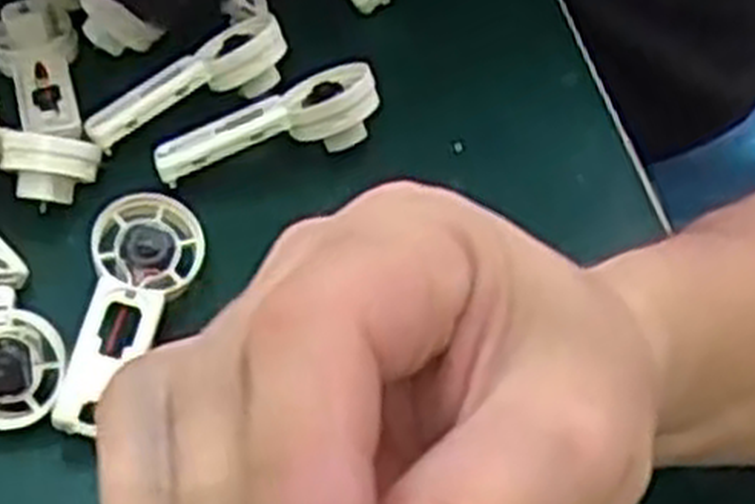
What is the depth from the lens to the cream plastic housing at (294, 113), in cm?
46.7
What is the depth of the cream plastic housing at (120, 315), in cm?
40.9
